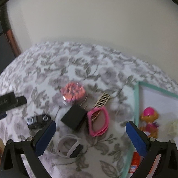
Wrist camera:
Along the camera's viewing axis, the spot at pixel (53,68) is 30.5 centimetres out.
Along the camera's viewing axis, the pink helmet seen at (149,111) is 15.2 centimetres out.
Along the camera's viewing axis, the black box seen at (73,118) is 16.2 centimetres out.
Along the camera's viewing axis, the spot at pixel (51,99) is 22.3 centimetres out.
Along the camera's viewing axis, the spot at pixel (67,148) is 14.6 centimetres out.
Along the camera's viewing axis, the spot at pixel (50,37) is 52.0 centimetres out.
